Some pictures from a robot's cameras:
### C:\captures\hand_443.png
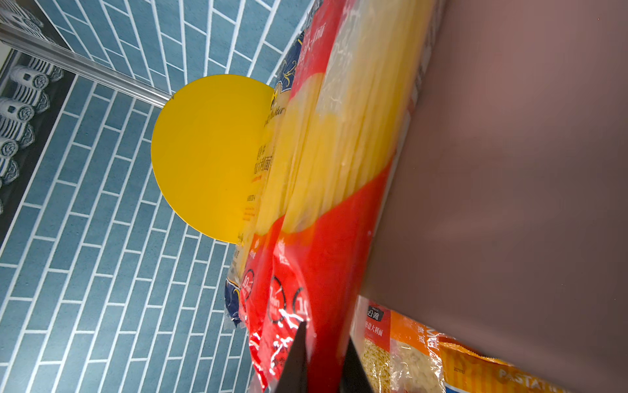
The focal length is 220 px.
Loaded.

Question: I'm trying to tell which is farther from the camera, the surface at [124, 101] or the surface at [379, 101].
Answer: The surface at [124, 101].

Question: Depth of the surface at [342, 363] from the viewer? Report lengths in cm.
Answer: 6.4 cm.

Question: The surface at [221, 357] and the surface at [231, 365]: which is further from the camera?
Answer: The surface at [231, 365].

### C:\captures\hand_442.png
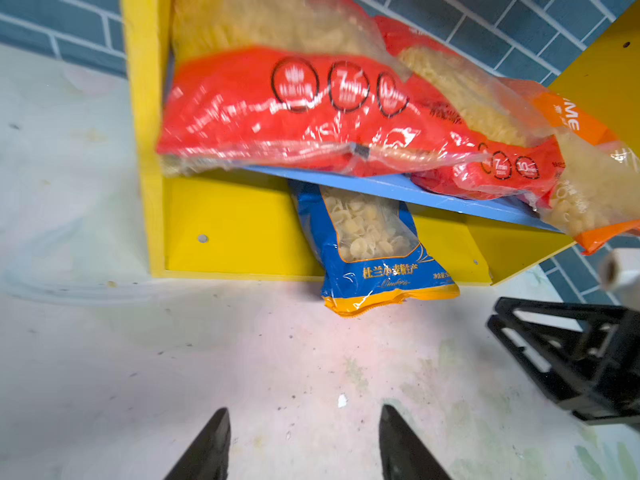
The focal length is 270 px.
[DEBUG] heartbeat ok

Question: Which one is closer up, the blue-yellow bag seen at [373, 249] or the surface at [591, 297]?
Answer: The blue-yellow bag seen at [373, 249].

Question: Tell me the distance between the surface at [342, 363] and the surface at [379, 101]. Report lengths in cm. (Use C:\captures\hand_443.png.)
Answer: 7.7 cm.

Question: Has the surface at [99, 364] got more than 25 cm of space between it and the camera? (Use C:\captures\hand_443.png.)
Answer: Yep.

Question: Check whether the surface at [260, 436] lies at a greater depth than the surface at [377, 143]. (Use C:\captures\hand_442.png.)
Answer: Yep.

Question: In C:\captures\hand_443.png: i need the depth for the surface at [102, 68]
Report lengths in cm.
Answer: 54.1 cm.

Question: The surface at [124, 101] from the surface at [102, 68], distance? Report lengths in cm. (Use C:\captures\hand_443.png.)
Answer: 7.3 cm.

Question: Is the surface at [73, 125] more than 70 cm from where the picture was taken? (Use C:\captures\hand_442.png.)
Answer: Nope.

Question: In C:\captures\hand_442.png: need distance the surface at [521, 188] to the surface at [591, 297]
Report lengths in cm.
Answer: 53.1 cm.

